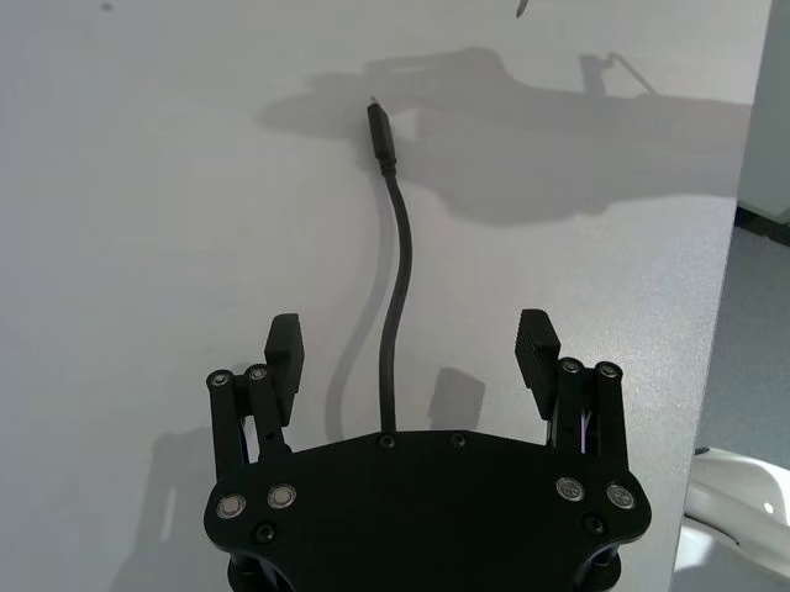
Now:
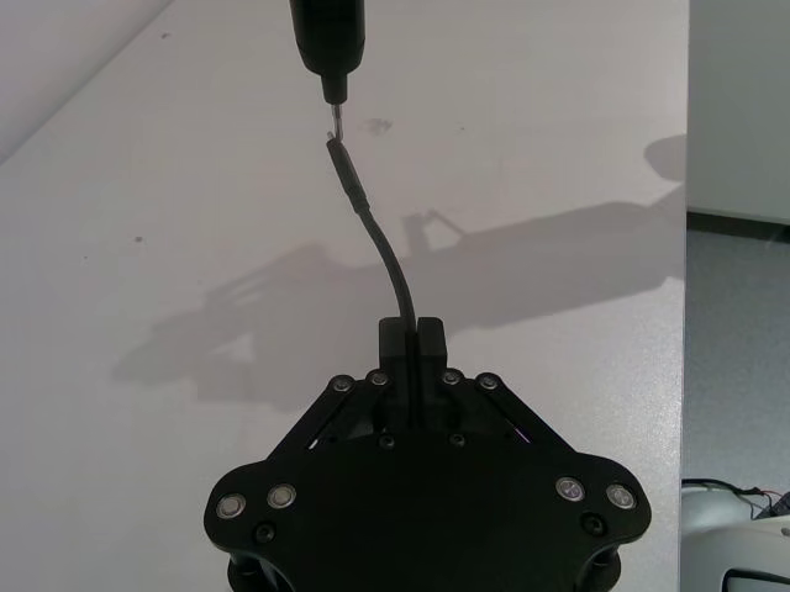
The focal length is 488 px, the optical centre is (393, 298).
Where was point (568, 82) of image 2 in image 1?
out of view
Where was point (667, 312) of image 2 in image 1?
[714, 239]
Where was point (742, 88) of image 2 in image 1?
[773, 68]
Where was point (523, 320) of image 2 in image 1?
[571, 214]
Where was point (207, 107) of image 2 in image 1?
out of view
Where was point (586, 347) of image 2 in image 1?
[631, 254]
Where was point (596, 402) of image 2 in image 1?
[632, 308]
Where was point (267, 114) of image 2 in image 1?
out of view
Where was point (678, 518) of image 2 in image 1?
[692, 428]
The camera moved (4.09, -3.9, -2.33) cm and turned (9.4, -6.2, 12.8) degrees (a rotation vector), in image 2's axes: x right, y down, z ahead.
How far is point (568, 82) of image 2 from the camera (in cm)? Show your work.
In image 1: out of view, so can't triangulate
Depth ≈ 40.1 cm
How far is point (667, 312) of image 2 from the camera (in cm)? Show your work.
In image 1: (714, 239)
Lens distortion: small
Corrected for the turn = (714, 239) rotated by (-9.4, 6.2, -12.8) degrees = (774, 237)
Disparity in x = 774 - 667 = 107 px
Pixels from centre = 774 - 393 = 381 px
Depth = (focal length · move right - pixels from centre · move ahead) / disparity = (488 · 4.09 - 381 · (-2.33)) / 107 = (1995.92 - (-887.73)) / 107 = 2883.65 / 107 = 26.9 cm
